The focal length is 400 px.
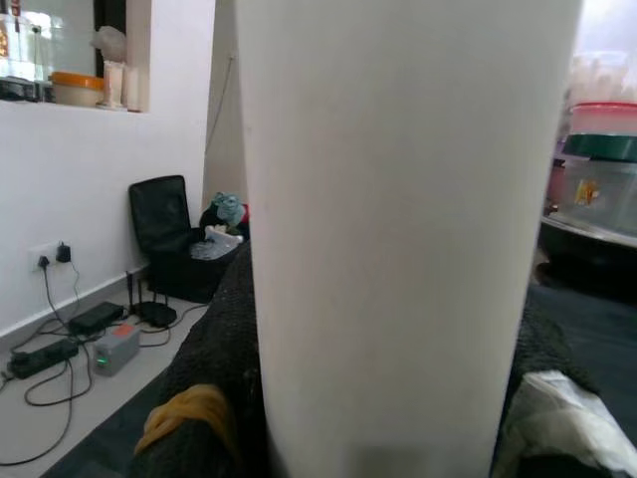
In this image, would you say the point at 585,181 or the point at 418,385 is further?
the point at 585,181

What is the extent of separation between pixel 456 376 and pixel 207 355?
0.035 m

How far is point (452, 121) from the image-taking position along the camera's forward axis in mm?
62

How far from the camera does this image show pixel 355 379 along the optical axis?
2.21 inches

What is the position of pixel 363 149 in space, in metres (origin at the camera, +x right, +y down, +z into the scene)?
(0.007, -0.013, 0.063)

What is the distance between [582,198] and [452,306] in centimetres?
106.2

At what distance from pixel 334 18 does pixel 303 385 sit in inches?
2.11

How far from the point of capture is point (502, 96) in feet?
0.204

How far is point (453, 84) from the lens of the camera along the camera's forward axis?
6.1 centimetres

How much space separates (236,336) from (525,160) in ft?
0.169

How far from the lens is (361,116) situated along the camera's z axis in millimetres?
63

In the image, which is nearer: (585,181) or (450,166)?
(450,166)

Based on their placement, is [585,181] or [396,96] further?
[585,181]

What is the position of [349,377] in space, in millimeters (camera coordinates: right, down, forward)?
(5, 21, 60)

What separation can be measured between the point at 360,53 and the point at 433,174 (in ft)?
0.071

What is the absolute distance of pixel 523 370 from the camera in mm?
58

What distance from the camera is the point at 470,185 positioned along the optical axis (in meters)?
0.062

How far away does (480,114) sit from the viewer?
6.2 cm

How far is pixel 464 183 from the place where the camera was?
63 millimetres

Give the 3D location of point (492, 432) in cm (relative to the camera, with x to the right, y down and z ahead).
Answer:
(2.5, 2.8, 5.8)
